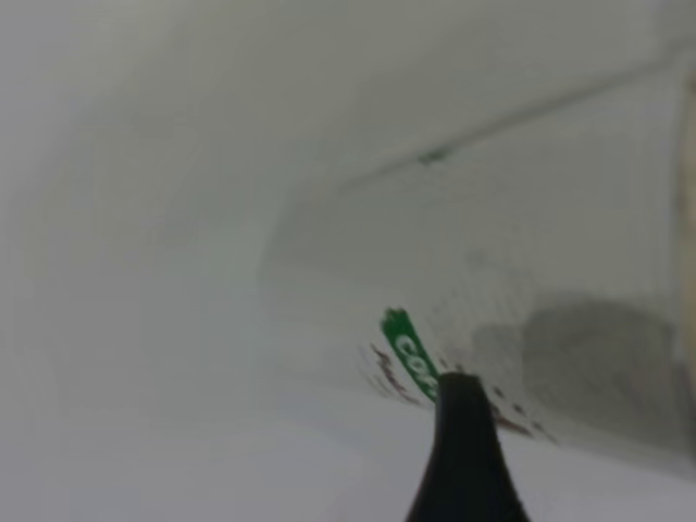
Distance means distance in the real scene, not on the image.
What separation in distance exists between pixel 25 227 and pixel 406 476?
8.72 inches

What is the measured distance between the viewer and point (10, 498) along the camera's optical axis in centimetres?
39.7

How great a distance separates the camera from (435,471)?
92mm

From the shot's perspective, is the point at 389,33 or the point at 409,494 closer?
the point at 389,33

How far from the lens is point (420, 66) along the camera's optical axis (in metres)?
0.209

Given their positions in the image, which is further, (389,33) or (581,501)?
(581,501)

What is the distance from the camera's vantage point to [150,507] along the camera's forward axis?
346mm

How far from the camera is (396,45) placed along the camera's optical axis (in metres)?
0.216

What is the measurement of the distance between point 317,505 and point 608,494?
0.128 m

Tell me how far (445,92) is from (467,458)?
0.138m

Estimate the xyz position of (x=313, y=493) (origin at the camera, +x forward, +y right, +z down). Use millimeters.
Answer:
(297, -18, 100)

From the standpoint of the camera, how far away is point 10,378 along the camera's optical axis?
0.375m

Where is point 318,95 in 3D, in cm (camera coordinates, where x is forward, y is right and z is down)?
(23.3, -1.3, -6.1)

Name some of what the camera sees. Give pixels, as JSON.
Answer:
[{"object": "cup", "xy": [522, 250]}]

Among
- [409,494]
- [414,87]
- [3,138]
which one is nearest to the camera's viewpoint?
[414,87]

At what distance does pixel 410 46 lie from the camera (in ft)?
0.695

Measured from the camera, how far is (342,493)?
0.954ft
